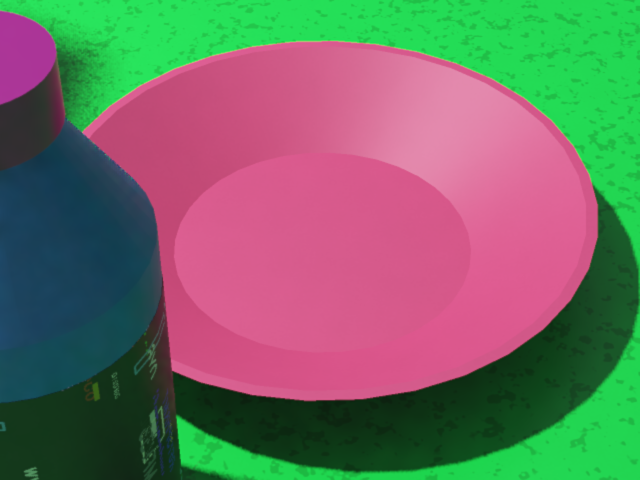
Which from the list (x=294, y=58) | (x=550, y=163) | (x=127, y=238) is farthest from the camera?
(x=294, y=58)

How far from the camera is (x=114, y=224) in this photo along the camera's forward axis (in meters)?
0.262

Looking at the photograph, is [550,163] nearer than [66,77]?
Yes

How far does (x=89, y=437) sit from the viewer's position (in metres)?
0.274

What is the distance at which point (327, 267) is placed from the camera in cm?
39.6

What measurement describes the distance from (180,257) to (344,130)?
0.225 ft

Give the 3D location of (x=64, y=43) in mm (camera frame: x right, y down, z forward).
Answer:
(-84, -64, 482)

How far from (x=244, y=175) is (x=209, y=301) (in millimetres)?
53

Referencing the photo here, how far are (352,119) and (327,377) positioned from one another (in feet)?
0.359

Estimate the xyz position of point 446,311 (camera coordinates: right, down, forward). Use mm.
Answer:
(33, 19, 382)

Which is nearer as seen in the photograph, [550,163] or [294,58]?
[550,163]

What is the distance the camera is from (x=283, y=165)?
428 mm

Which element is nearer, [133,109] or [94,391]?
[94,391]

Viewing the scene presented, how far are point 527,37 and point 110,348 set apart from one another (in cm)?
25.9

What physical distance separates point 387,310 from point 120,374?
0.126m

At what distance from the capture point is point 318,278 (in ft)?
1.288

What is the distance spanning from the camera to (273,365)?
0.360 metres

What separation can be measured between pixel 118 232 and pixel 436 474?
121mm

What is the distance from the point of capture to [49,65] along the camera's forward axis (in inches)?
9.61

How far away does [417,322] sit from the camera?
38.0cm

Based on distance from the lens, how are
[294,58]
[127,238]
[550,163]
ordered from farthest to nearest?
[294,58] > [550,163] > [127,238]

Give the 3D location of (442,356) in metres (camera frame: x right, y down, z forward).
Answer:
(0.030, 0.028, 0.355)

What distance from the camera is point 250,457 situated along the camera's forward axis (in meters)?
0.352
